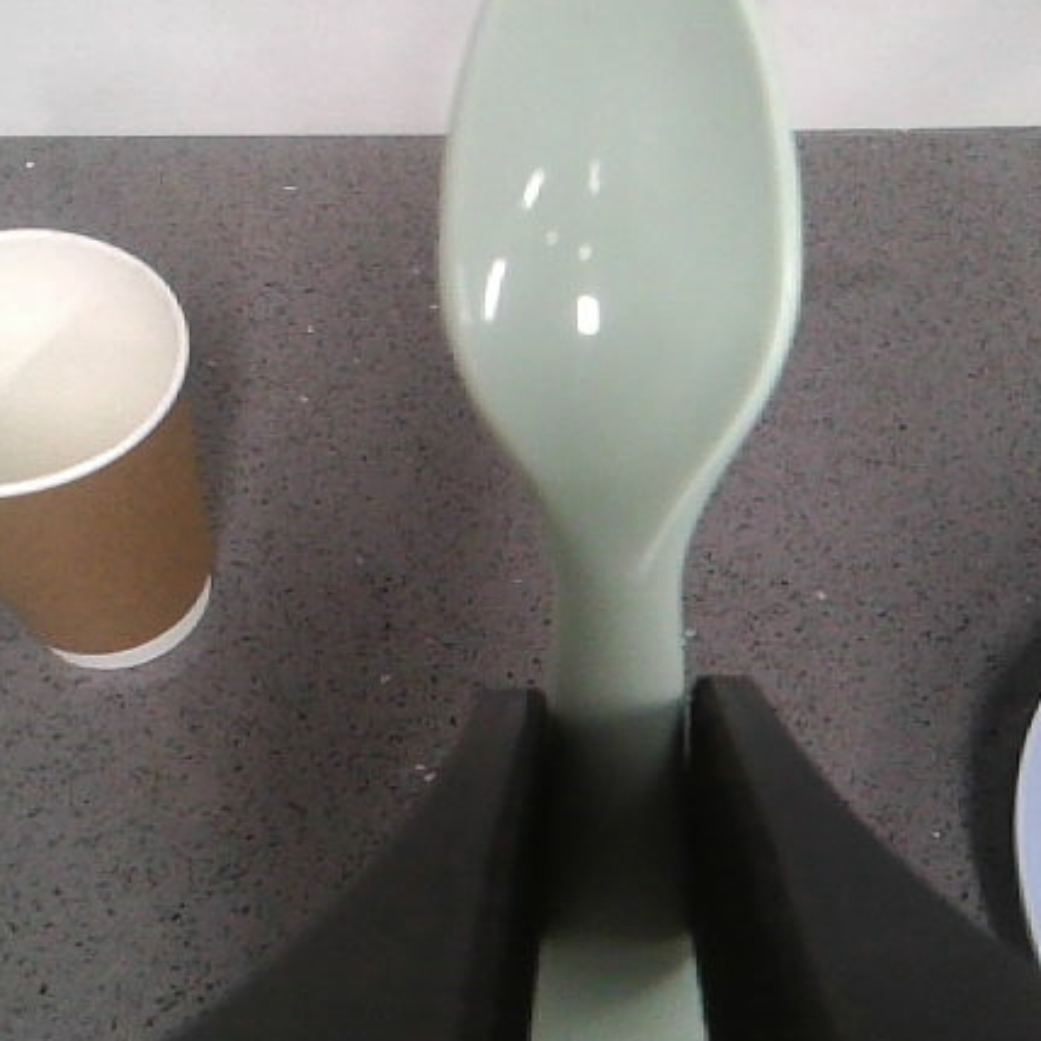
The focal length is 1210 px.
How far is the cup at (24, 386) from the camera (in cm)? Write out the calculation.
Real size: about 12.9 cm
Endpoints: (6, 230), (54, 647)
Size in pixels = sqrt((54 - 6)^2 + (647 - 230)^2) = 420 px
Distance from the camera = focal length * real size / size in pixels = 1210 * 12.9 / 420 = 37.2 cm
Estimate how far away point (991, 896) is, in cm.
39.7
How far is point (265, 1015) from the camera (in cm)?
6.7
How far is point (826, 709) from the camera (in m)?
0.428
